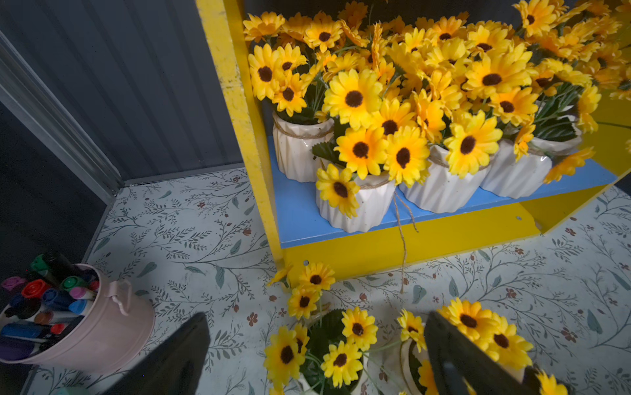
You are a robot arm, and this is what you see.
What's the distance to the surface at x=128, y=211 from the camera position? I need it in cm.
approx. 45.7 centimetres
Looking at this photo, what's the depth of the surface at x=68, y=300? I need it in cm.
approx. 22.4 centimetres
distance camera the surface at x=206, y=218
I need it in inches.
approx. 17.6 inches
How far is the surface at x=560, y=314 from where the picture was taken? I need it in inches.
approx. 13.1 inches
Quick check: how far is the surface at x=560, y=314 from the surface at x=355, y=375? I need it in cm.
approx. 36.0 centimetres
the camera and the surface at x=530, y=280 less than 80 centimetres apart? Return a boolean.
true
